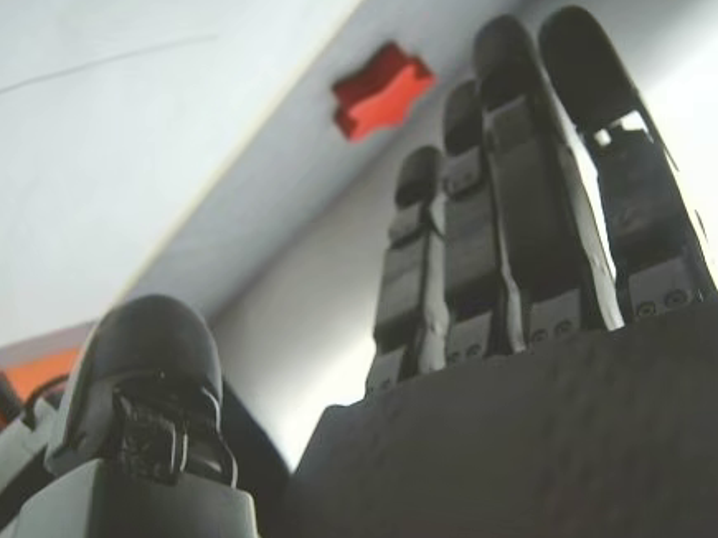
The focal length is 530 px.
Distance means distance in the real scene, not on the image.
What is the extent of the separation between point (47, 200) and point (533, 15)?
11.32 inches

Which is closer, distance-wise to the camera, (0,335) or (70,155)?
(70,155)

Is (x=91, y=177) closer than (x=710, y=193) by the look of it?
Yes

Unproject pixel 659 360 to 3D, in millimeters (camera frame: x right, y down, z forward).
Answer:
(35, 11, 59)

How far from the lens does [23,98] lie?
153mm

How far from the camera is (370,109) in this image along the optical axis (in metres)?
0.268

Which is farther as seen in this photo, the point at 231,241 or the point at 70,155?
the point at 231,241

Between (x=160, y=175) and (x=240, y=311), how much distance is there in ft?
0.815

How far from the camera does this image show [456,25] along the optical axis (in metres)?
0.281

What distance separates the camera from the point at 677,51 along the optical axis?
0.301 metres

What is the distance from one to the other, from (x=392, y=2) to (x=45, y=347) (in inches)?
9.73

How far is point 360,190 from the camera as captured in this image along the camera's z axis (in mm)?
396

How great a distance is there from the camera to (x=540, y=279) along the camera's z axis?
0.082 meters

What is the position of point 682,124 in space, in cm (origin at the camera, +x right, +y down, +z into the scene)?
(20.0, -9.0, 30.8)

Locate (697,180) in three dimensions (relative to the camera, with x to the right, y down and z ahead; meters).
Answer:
(0.211, -0.056, 0.310)

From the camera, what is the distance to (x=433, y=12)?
0.252 m

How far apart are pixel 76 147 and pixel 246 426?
36.3 cm

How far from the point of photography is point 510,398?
68mm

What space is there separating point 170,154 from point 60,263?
69 mm

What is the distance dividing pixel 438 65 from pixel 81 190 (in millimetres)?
202

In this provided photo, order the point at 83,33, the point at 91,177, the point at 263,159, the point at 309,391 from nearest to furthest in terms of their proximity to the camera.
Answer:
the point at 83,33, the point at 91,177, the point at 263,159, the point at 309,391

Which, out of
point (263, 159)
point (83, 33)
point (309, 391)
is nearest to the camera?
point (83, 33)

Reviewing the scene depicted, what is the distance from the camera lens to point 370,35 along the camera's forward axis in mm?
235
